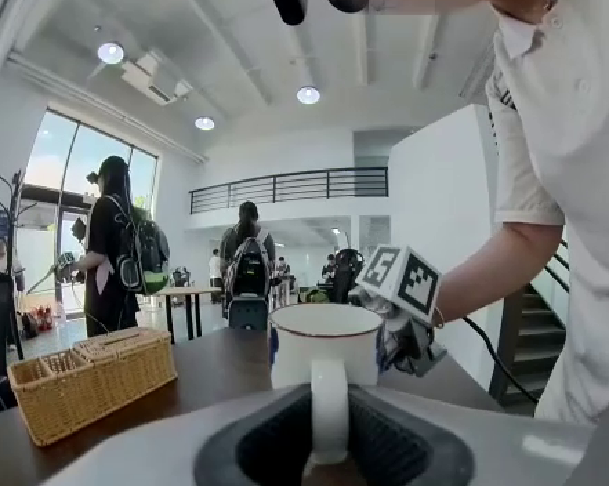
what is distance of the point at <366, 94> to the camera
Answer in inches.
approximately 203.6 inches

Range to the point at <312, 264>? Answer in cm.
approximately 616.1 centimetres

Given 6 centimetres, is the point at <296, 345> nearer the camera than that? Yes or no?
no

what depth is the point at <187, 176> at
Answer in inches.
approximately 252.9 inches

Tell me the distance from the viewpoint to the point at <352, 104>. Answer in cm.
approximately 529.0 centimetres

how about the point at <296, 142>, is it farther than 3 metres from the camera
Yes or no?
yes

